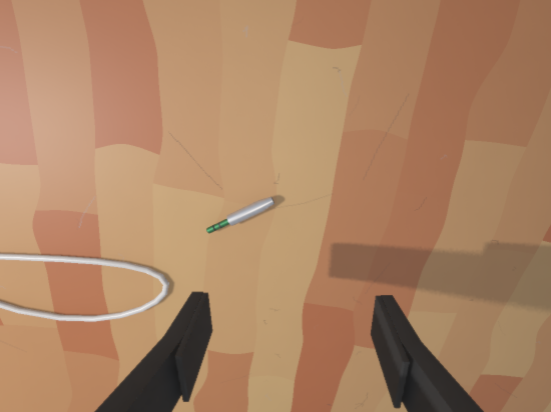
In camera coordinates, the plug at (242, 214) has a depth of 16 centimeters.
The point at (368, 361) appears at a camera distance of 20 centimeters.
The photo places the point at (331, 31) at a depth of 14 centimeters.
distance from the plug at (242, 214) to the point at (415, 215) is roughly 9 centimeters
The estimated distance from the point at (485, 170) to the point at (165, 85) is 17 centimeters.
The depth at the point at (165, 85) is 15 centimeters.
